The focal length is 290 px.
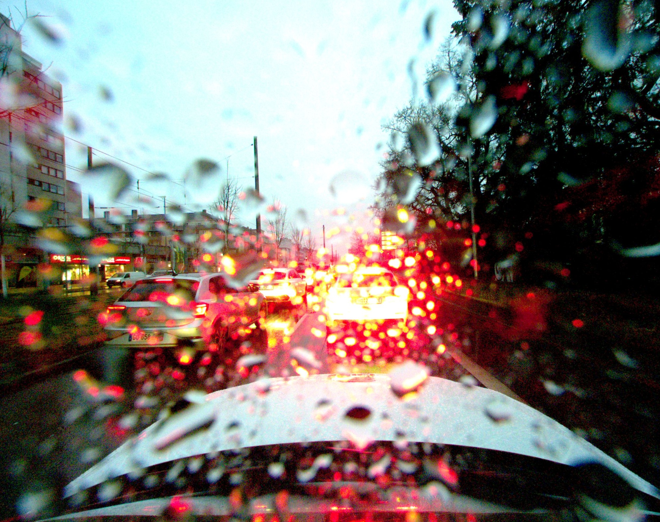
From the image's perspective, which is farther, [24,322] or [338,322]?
[24,322]

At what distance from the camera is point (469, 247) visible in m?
14.5

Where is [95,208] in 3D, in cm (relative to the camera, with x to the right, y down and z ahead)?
(-1568, -350, 2066)

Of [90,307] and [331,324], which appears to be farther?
[90,307]

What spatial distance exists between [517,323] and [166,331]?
7102mm

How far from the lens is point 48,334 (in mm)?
6941

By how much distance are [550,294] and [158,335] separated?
783 cm

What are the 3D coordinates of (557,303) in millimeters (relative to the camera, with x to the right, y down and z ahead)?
(5051, 919, 6181)

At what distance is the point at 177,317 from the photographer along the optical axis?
463 cm

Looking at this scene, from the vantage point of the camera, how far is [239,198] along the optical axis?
14.7 meters

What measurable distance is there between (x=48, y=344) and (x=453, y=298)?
506 inches

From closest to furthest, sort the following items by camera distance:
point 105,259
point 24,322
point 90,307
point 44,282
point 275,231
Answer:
point 24,322 < point 90,307 < point 275,231 < point 44,282 < point 105,259

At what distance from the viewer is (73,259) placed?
42289 mm

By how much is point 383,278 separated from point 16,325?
10.0 m

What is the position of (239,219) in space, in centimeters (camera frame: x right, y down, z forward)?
(-442, -201, 1471)

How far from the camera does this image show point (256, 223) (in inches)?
769

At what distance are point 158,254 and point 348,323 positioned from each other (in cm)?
6169

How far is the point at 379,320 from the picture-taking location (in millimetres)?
5869

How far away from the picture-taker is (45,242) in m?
33.0

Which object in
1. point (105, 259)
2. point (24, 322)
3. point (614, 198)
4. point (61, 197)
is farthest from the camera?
point (61, 197)

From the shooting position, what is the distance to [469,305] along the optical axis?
9.28 metres

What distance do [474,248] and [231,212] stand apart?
12088 millimetres

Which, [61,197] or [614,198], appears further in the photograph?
[61,197]
